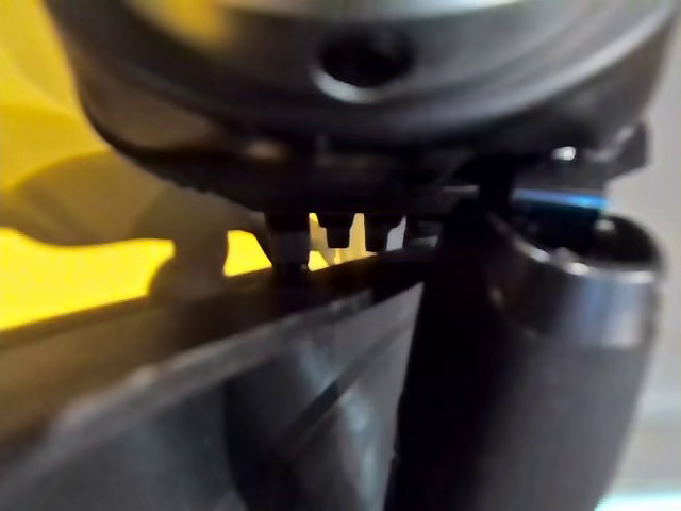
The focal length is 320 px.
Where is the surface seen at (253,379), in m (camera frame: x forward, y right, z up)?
(0.082, -0.026, -0.027)

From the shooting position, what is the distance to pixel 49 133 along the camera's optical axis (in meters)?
0.071

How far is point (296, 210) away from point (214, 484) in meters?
0.068

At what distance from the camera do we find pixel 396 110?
0.044m

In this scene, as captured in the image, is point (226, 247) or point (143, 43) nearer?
point (143, 43)

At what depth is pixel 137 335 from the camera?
67 millimetres

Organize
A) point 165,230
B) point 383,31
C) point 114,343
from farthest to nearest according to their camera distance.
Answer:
1. point 165,230
2. point 114,343
3. point 383,31

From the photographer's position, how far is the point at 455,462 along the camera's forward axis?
0.060m

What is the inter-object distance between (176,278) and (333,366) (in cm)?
5.7

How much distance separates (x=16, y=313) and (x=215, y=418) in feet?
0.148

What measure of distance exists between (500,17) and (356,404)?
11.8 centimetres

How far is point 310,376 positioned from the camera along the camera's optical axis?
101mm

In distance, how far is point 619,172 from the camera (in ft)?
0.168

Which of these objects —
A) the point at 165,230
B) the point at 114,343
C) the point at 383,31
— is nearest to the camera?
the point at 383,31

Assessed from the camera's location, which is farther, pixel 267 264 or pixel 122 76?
pixel 267 264

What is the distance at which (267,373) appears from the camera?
0.279ft

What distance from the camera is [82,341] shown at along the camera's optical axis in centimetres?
6.5

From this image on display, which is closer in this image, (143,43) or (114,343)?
(143,43)

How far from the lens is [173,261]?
9.0 cm

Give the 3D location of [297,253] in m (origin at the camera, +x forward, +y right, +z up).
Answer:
(0.109, -0.020, 0.007)

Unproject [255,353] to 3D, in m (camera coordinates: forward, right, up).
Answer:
(0.075, -0.023, -0.019)

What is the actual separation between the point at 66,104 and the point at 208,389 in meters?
0.074

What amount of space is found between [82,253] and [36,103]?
0.034m
